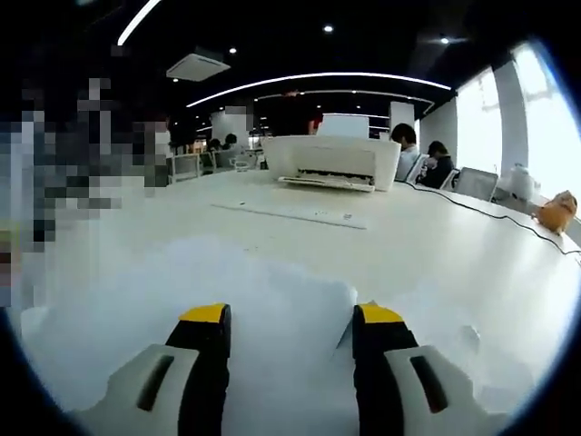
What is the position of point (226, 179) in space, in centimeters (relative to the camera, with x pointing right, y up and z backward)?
(-25.6, 16.5, -71.8)

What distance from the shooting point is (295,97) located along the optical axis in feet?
5.468

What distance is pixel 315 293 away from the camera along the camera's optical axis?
0.138 m

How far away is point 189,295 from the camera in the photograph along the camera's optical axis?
4.88 inches

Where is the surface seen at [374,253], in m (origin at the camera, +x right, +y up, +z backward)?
(0.091, -0.036, -0.193)

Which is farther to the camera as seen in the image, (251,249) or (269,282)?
(251,249)

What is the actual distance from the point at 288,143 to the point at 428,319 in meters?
0.562

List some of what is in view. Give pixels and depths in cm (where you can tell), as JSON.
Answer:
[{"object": "long ruler-like strip", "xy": [290, 214], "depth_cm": 31.1}, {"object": "white printer", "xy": [336, 159], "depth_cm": 54.4}, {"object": "cable", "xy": [487, 214]}]

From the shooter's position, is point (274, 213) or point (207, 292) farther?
point (274, 213)

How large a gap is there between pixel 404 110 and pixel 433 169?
3.475m

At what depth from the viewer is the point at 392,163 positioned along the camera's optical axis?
0.455 metres

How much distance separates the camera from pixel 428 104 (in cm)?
347.7

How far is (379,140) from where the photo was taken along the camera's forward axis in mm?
436

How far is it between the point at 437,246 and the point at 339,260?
0.144m

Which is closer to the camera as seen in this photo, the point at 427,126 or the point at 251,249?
the point at 251,249

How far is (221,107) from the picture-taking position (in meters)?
4.585

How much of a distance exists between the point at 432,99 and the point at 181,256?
18.606ft

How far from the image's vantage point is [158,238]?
22.4 cm
